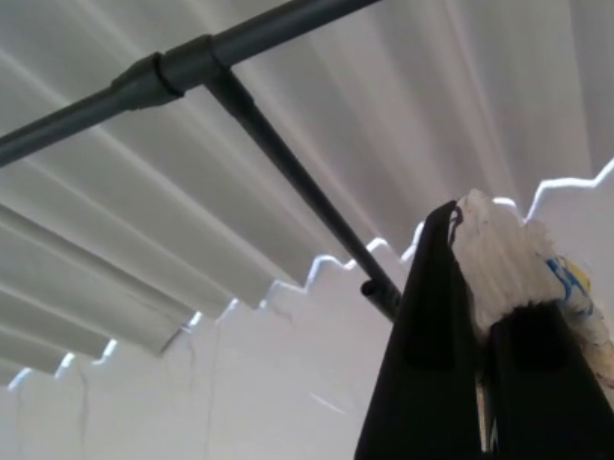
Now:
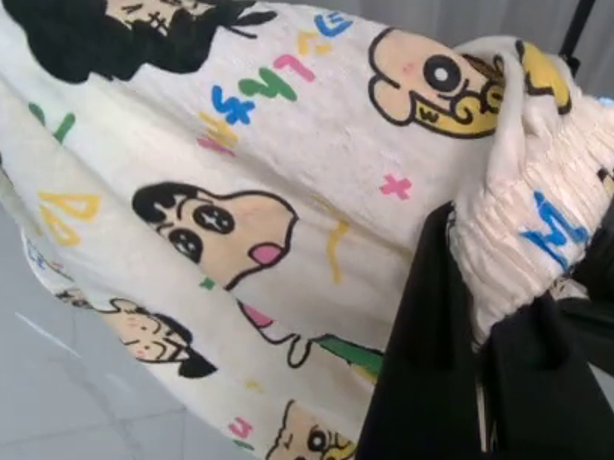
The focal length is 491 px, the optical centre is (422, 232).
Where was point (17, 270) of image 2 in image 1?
[313, 378]
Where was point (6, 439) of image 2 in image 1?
out of view
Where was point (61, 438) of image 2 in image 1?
out of view
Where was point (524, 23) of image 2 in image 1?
out of view
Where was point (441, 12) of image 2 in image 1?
out of view
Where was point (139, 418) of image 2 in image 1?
out of view
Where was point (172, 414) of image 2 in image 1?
out of view
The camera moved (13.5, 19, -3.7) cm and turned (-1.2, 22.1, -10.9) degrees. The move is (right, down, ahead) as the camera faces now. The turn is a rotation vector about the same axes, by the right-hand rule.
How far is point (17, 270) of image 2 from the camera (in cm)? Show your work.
Same point in image 1: (313, 378)
Lens distortion: too large to triangulate
Depth by eye ≈ 126.4 cm
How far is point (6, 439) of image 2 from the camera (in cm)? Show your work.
Same point in image 1: out of view, so can't triangulate
Depth by eye ≈ 105.8 cm
